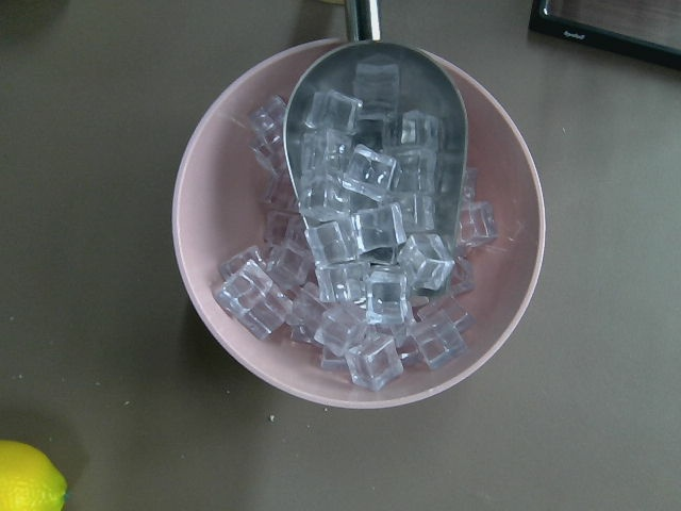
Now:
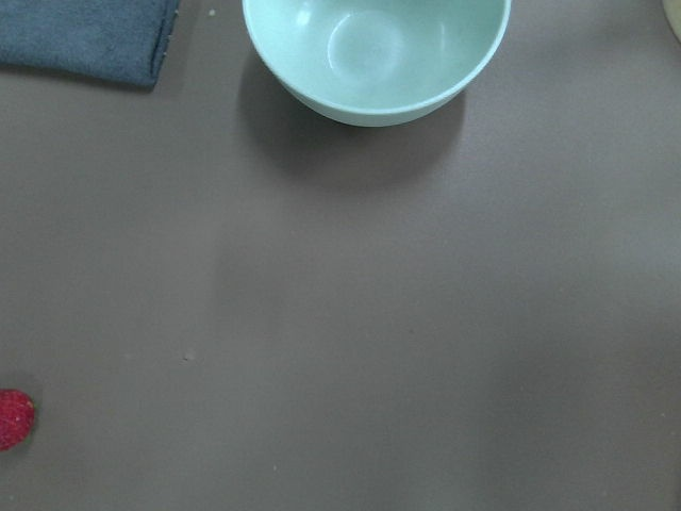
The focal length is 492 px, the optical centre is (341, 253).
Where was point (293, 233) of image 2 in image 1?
out of view
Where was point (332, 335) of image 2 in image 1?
out of view
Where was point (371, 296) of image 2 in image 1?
out of view
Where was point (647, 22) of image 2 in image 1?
out of view
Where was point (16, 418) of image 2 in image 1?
out of view
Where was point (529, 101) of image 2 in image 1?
out of view
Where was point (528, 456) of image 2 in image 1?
[84, 250]
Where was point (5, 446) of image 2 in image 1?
out of view
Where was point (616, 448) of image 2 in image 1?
[153, 247]
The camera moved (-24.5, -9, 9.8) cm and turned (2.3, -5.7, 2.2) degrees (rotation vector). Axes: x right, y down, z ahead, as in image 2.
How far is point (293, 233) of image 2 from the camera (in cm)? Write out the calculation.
In image 1: out of view, so can't triangulate
Depth ~ 28.7 cm
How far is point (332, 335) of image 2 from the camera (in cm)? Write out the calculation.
In image 1: out of view, so can't triangulate
Depth ~ 27.7 cm
